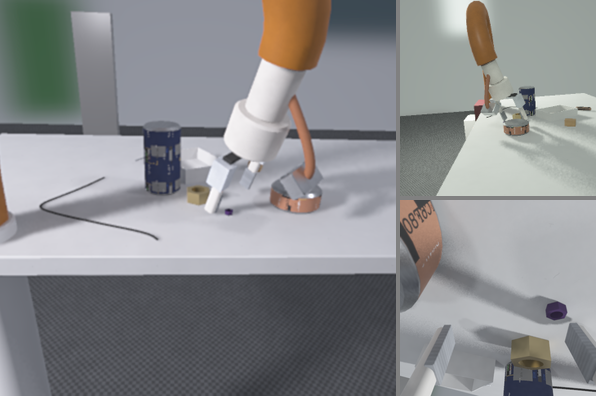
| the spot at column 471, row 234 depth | 7.3 cm. |
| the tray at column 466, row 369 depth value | 19.6 cm. |
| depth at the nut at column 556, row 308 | 10.1 cm. |
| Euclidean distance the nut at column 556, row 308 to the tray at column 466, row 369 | 15.3 cm. |
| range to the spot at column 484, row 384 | 22.6 cm. |
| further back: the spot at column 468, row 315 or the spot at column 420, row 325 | The spot at column 420, row 325. |
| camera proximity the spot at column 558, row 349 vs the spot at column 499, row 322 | The spot at column 499, row 322. |
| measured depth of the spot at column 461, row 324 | 14.6 cm. |
